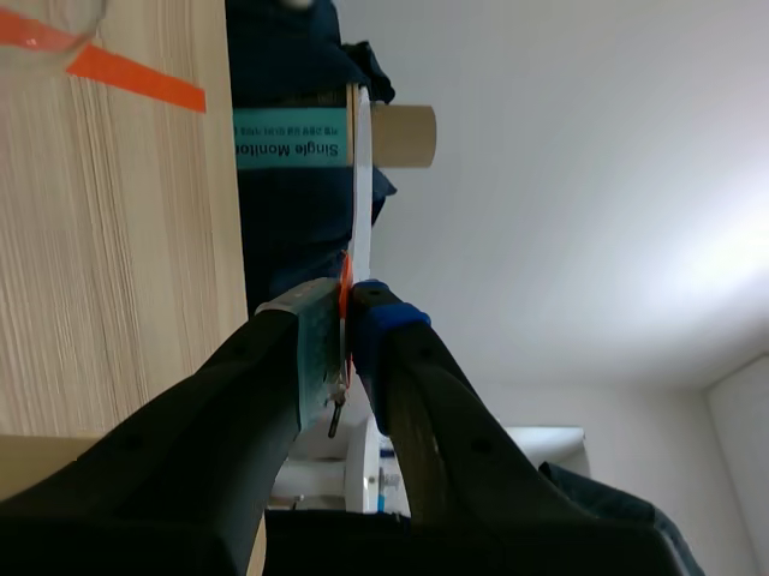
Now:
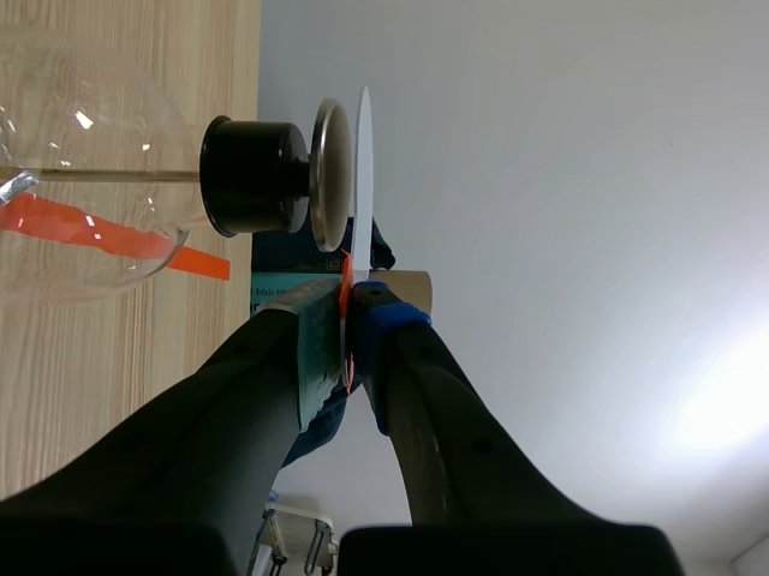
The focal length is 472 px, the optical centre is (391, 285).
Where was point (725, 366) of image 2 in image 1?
[737, 213]
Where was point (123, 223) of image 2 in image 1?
[50, 25]
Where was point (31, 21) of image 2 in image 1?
out of view
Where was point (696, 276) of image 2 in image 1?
[726, 113]
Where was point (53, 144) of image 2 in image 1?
out of view
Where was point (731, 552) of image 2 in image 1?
[705, 383]
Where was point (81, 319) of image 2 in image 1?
[19, 147]
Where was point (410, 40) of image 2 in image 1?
out of view
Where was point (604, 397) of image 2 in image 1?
[609, 245]
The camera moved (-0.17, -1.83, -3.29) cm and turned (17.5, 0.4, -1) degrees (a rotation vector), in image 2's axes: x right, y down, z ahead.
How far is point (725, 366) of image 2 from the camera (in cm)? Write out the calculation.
Match in image 1: (737, 213)
Lens distortion: small
Corrected for the turn = (737, 213) rotated by (-17.5, -0.4, 1) degrees = (733, 364)
Parallax in x = 733 - 725 = 8 px, too small to triangulate
Depth ≈ 130.6 cm
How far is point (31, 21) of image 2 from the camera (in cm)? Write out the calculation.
Match in image 1: out of view, so can't triangulate
Depth ≈ 21.7 cm
